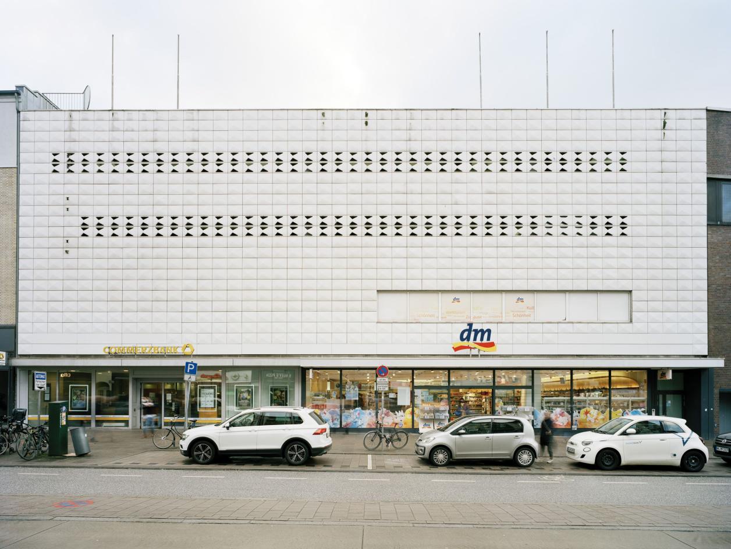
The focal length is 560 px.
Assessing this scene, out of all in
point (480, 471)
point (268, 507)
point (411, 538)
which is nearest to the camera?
point (411, 538)

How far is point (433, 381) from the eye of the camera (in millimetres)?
23328

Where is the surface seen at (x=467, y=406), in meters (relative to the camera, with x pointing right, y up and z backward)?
(4.22, -5.47, -23.27)

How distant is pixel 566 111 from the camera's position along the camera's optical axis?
2370 centimetres

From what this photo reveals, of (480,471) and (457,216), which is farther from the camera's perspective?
(457,216)

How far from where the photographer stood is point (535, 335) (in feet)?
75.5

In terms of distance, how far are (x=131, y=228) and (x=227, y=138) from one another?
18.2ft

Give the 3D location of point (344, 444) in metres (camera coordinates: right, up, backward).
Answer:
(-0.74, -6.10, -20.16)

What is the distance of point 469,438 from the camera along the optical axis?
1599 cm

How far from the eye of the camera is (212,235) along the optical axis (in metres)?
23.6

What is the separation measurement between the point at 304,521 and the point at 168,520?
2.28 m

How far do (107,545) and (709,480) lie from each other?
1431cm

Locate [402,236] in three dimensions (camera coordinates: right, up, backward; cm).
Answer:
(154, 159, -2350)

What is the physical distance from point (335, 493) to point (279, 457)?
5.11 metres

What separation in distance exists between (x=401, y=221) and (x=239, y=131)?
25.9 ft

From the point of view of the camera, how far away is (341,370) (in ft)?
77.0

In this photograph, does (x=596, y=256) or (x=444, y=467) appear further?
(x=596, y=256)

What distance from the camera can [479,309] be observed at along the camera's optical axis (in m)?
23.3

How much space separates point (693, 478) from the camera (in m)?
14.9

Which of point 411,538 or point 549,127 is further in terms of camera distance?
point 549,127

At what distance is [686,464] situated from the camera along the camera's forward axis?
51.4 ft

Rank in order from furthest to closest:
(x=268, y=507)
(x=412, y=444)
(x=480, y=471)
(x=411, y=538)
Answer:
(x=412, y=444)
(x=480, y=471)
(x=268, y=507)
(x=411, y=538)

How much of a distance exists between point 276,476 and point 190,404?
10871mm
